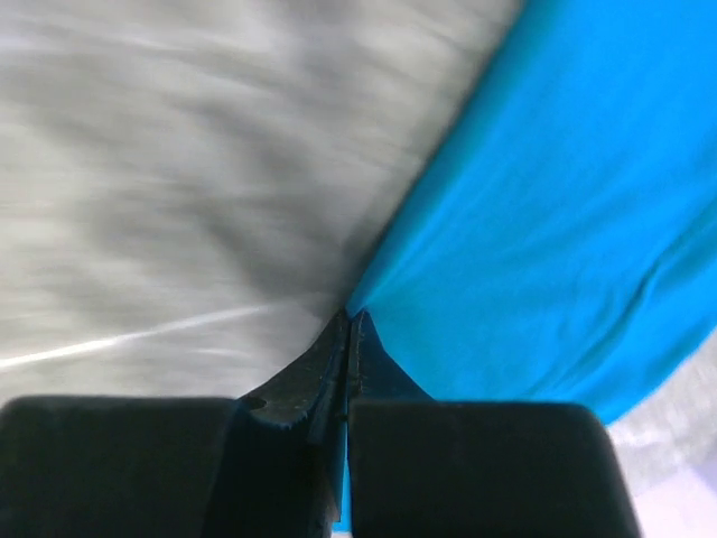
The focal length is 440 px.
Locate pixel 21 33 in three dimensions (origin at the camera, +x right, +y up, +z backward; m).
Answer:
(-0.063, 0.042, -0.080)

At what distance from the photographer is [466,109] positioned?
0.381ft

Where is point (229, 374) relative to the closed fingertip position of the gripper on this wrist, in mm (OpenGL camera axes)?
(-43, -19, -3)

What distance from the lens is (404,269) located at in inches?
5.63

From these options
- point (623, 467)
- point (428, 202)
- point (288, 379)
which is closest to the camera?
point (288, 379)

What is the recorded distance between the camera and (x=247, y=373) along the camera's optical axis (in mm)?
155

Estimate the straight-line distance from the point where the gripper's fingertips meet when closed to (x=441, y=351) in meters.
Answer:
0.047

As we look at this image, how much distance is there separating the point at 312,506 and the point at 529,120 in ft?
0.358

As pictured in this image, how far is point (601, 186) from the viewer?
148 millimetres

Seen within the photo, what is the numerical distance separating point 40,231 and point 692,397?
1.286 feet

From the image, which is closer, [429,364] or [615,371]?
[429,364]

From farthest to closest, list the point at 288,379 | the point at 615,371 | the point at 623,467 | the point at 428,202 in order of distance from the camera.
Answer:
1. the point at 623,467
2. the point at 615,371
3. the point at 428,202
4. the point at 288,379

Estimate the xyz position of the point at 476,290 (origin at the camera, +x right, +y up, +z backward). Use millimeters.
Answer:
(40, -9, -163)

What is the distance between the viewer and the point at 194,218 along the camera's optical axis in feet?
0.368

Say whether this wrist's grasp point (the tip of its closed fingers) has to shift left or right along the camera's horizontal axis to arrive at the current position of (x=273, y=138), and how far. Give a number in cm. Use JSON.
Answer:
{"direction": "left", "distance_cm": 1.7}

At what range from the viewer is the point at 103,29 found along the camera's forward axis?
8.3 cm

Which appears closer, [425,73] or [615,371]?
[425,73]

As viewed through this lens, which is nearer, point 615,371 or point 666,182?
point 666,182

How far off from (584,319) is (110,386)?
18.9cm

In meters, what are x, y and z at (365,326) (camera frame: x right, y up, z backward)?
(0.000, -0.017, -0.126)

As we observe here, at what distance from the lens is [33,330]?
0.388 ft

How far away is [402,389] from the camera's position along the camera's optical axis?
83 millimetres

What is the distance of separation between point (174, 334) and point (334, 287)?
0.051 metres

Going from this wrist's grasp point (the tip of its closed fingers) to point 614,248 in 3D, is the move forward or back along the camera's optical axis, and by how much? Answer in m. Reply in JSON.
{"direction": "forward", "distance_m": 0.022}

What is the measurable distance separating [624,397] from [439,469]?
280mm

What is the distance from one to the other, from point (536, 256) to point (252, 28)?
0.390 feet

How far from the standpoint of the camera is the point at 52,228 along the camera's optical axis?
103 mm
